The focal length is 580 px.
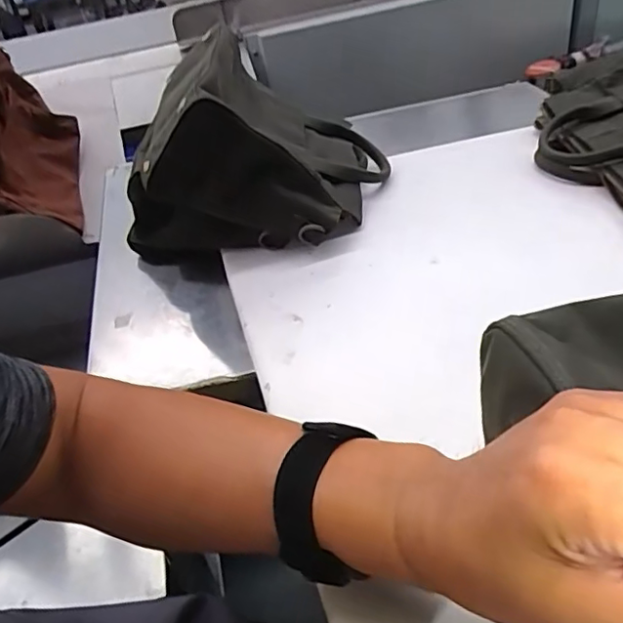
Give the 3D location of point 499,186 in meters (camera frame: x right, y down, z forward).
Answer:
(0.208, -0.139, 0.639)

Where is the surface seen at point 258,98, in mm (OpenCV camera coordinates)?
(-61, -243, 659)

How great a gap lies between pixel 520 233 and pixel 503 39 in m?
0.83

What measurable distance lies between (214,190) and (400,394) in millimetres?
268

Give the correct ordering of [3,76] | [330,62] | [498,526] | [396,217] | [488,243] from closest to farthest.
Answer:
[498,526] < [488,243] < [396,217] < [3,76] < [330,62]

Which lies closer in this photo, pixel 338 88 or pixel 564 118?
pixel 564 118

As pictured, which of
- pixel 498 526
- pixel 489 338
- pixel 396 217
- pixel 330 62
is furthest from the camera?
pixel 330 62

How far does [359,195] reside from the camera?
2.057 feet

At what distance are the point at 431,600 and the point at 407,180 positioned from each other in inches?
18.96

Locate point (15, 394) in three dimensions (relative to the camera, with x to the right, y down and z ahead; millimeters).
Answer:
(-155, 44, 302)

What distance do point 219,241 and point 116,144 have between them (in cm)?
55.6

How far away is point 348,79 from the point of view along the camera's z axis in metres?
1.19

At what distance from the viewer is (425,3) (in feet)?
3.69

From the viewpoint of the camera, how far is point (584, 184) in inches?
24.35

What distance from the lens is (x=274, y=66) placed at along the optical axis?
1.14 metres

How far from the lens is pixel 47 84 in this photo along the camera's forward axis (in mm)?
1089

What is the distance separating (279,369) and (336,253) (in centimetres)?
15.8

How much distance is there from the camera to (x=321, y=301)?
524mm

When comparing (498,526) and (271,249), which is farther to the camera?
(271,249)

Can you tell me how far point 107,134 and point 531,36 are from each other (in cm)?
86.1

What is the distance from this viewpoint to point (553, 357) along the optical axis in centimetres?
27.4

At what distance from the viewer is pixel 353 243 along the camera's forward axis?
1.926 ft
